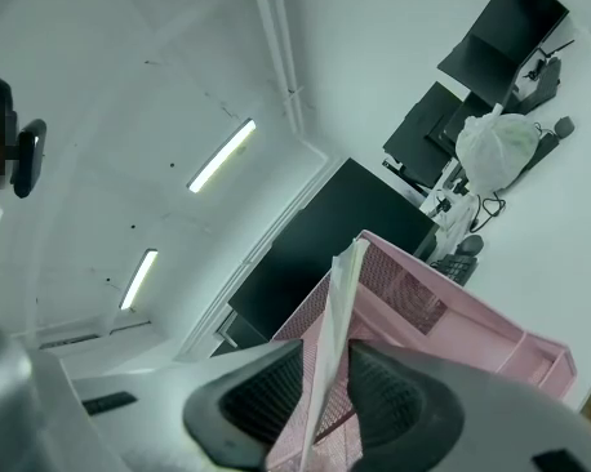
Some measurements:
- the point at column 321, row 59 depth value: 6 ft
- the point at column 449, row 138 depth value: 2 ft
- the point at column 290, row 204 depth value: 10 ft
- the point at column 378, row 68 depth value: 5 ft
- the point at column 334, row 128 depth value: 9 ft
- the point at column 182, row 120 depth value: 7 ft
- which nearer the point at column 463, row 133 vs the organizer at column 467, row 325: The organizer at column 467, row 325
